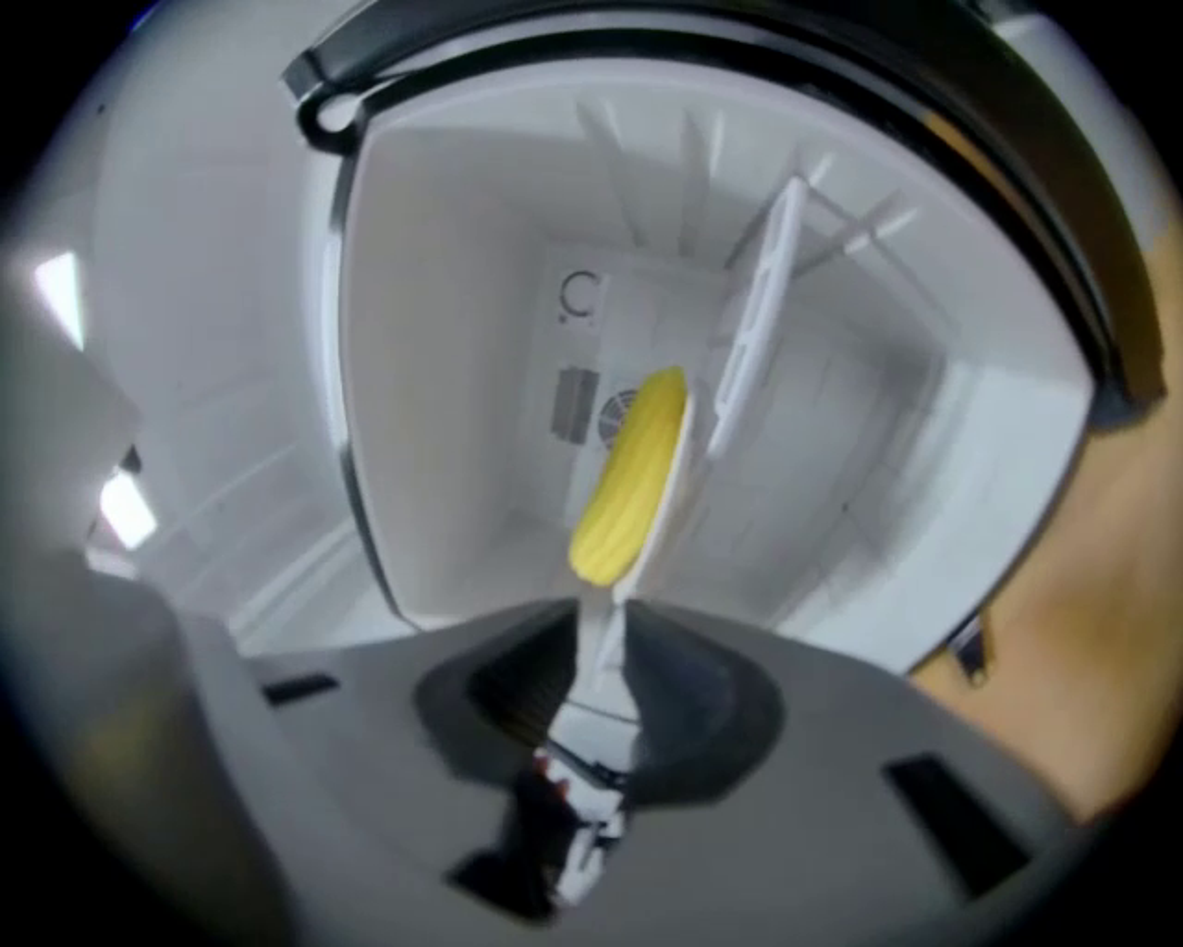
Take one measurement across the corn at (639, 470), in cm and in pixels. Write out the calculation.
Real size ~ 15.0 cm
Endpoints: (590, 584), (683, 371)
Size in pixels = sqrt((683 - 590)**2 + (584 - 371)**2) = 232 px
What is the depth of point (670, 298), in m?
0.247
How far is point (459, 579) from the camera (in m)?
0.274
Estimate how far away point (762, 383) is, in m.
0.250
